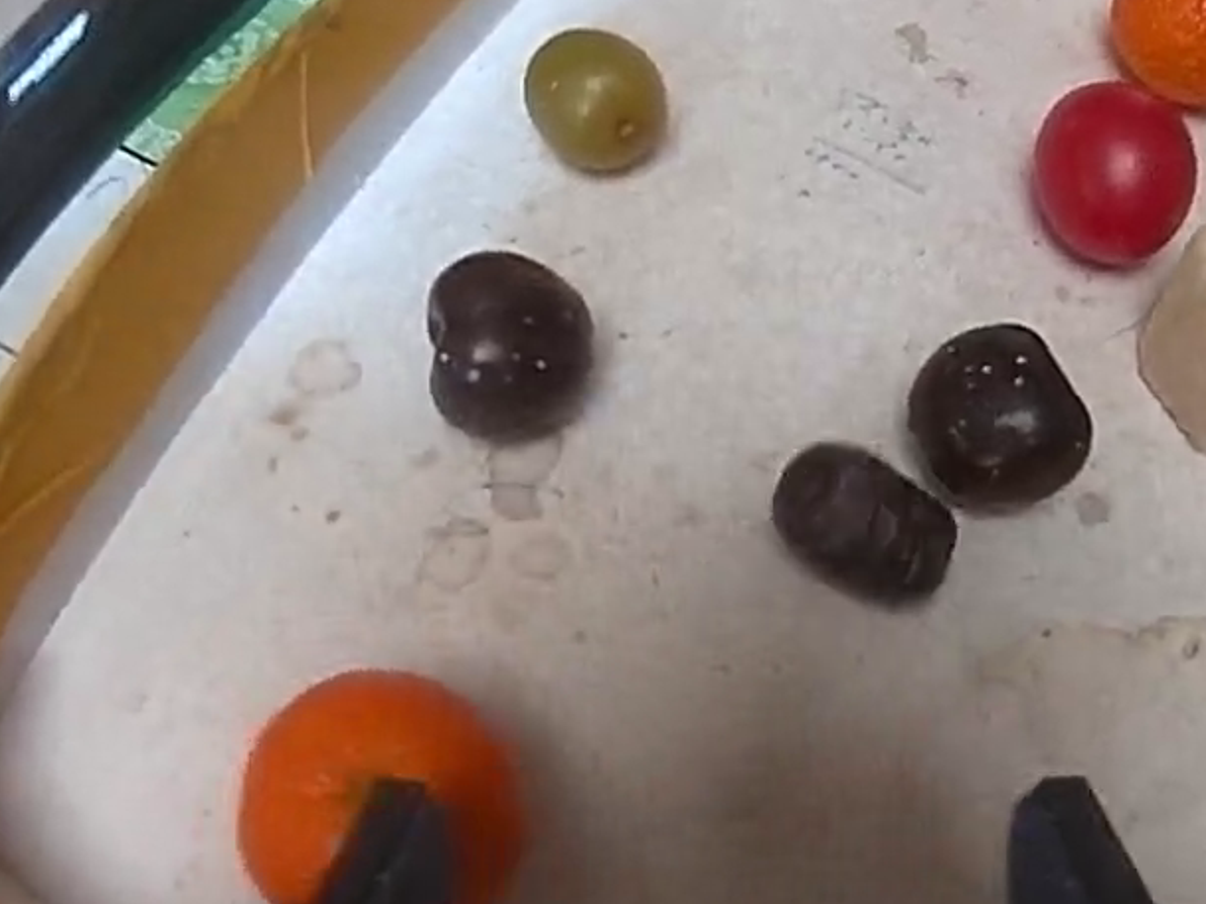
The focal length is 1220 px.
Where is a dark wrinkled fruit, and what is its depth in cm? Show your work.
Location: (857, 525)
Edge pixels: (783, 471), (944, 579)
Apparent size = sqrt((944 - 783)**2 + (579 - 471)**2) = 194 px
Real size ~ 2.7 cm
Depth = focal length * real size / apparent size = 1220 * 2.7 / 194 = 17.0 cm
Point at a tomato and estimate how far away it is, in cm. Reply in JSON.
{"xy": [1110, 177], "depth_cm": 19.1}
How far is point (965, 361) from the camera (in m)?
0.17
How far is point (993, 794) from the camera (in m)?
0.16
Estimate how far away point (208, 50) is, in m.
0.22
